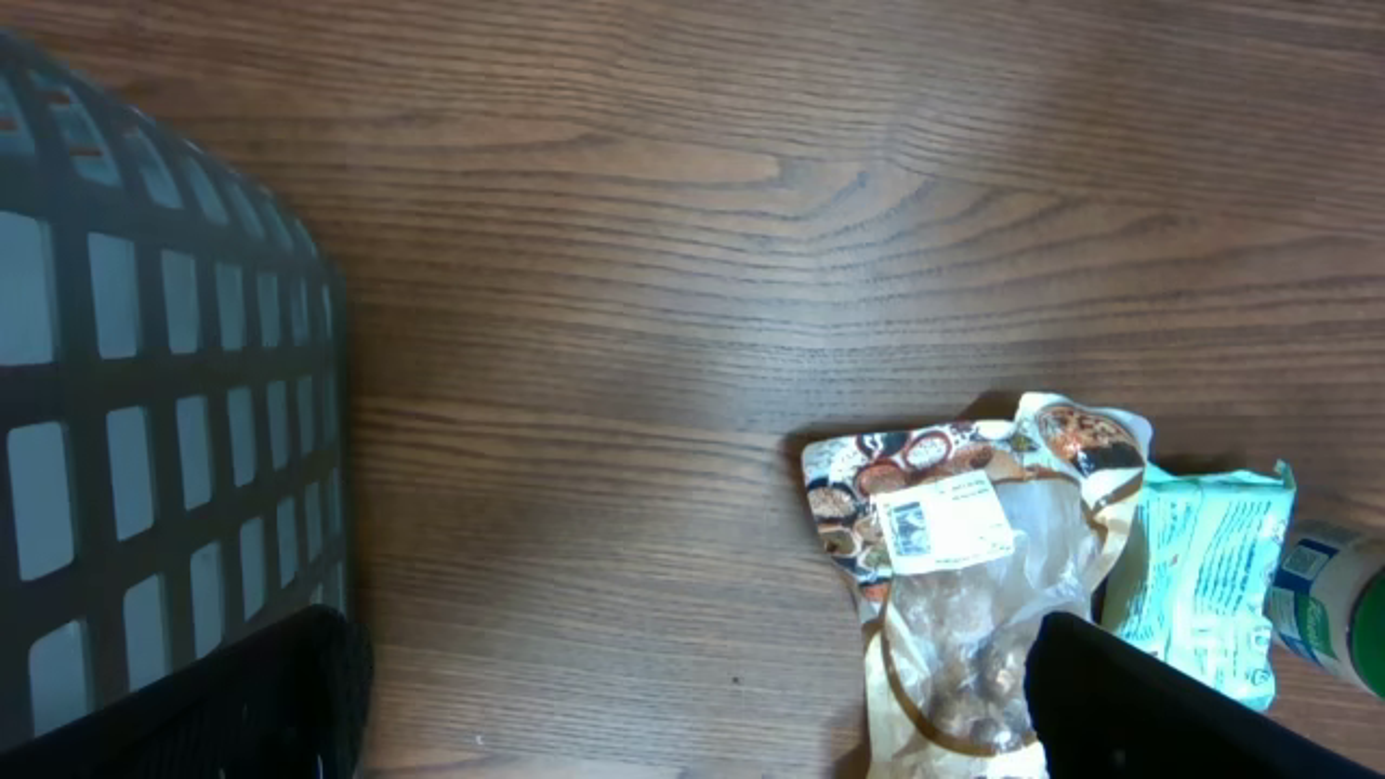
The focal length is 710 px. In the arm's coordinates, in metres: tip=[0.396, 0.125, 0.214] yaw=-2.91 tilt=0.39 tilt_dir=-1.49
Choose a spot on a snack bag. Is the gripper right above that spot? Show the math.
Snack bag: pixel (974, 511)
Spot straight below the gripper: (662, 434)
Error right in the image ≈ 0.127 m
Error up in the image ≈ -0.027 m
Image right, in the arm's axes = (cos(yaw), sin(yaw)) = (cos(-2.91), sin(-2.91)) = (-0.973, -0.230)
Image up, in the arm's axes = (-sin(yaw), cos(yaw)) = (0.230, -0.973)
Move = error right × image right + error up × image up = 0.127 × (-0.973, -0.230) + (-0.027) × (0.230, -0.973) = (-0.130, -0.003) m
New position = tip + move = (0.396, 0.125) + (-0.130, -0.003) = (0.266, 0.122) m
Distance to move = √((-0.130)² + (-0.003)²) = 0.130 m
Lined up (within 0.02 m)? 0.130 ≥ 0.02, so no
